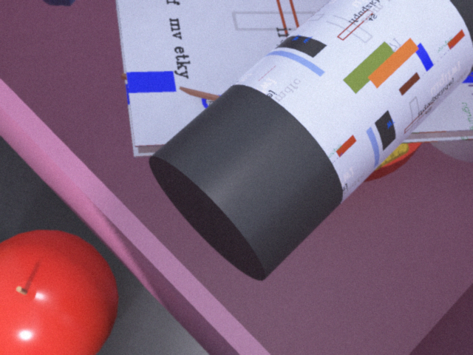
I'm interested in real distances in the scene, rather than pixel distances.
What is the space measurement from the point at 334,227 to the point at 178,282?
242 millimetres

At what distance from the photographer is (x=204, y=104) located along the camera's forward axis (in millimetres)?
297

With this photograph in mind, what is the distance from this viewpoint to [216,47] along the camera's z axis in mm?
314

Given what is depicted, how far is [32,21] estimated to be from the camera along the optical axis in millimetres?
459

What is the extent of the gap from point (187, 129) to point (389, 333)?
221 millimetres

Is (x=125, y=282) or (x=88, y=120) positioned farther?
(x=88, y=120)

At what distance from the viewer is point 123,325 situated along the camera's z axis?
0.399 m

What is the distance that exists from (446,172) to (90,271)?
229 millimetres

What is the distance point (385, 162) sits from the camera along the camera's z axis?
37.8cm

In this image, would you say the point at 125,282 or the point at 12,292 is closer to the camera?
the point at 12,292

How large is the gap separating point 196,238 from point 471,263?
168 millimetres

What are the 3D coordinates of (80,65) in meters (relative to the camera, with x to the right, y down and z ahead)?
(-0.103, -0.074, 0.449)

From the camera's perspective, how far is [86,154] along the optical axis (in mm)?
429

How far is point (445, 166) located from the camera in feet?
1.409

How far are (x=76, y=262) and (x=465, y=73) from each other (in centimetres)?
20.8

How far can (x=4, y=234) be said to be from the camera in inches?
16.35

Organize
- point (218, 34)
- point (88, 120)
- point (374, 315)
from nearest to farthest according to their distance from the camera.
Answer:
point (218, 34) → point (374, 315) → point (88, 120)

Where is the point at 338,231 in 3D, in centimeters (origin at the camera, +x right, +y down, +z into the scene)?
(6.2, 3.3, 41.5)

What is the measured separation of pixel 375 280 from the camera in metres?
0.406

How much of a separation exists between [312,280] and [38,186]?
0.181 meters

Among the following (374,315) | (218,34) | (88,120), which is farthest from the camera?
(88,120)

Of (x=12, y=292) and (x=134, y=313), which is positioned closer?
(x=12, y=292)

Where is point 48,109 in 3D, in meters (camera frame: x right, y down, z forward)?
(-0.122, -0.044, 0.438)
